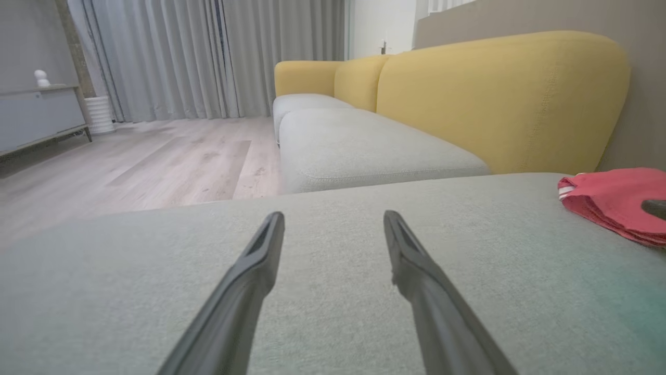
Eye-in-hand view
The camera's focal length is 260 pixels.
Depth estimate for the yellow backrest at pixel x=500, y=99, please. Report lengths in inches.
~27.3in
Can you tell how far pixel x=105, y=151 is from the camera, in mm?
~1942mm
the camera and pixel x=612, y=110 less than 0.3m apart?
no
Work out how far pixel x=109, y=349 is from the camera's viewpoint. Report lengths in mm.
~170mm
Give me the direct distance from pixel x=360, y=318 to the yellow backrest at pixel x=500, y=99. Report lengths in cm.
~76.4cm
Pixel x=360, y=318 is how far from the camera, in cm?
~19.4cm
